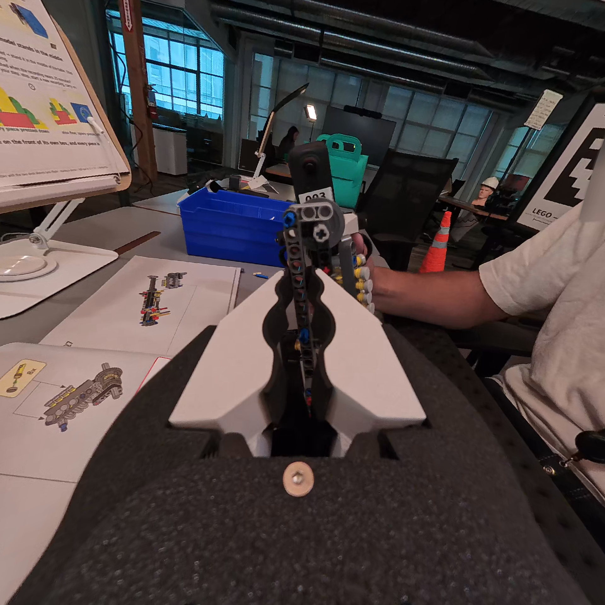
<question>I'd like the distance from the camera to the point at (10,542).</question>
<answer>0.150 m</answer>
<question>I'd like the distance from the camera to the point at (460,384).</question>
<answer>0.316 m</answer>
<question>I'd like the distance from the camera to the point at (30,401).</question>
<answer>0.207 m</answer>
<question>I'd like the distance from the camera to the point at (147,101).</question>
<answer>3.463 m</answer>
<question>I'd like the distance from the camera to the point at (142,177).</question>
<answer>3.917 m</answer>
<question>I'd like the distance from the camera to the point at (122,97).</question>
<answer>4.473 m</answer>
